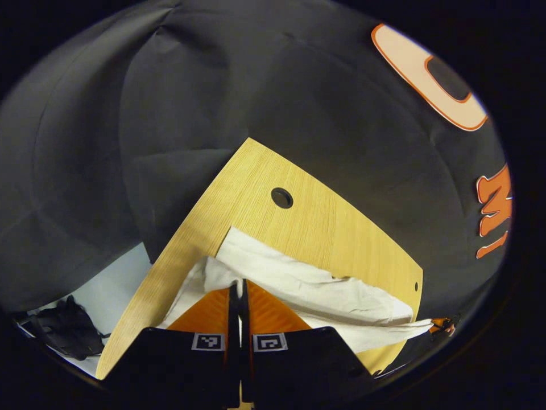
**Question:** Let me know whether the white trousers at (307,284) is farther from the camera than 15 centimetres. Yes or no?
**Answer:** yes

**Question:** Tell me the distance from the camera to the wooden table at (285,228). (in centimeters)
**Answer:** 37.4 centimetres

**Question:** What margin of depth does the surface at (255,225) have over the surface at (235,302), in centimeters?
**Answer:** 23.8 centimetres

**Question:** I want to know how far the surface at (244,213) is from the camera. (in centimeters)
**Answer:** 34.2 centimetres

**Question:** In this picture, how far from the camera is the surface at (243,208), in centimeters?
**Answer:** 34.7 centimetres

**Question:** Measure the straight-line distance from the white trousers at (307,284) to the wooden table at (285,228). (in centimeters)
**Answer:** 13.7 centimetres

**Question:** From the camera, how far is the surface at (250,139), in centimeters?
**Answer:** 48.5 centimetres

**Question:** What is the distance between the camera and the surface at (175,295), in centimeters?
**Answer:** 20.1 centimetres

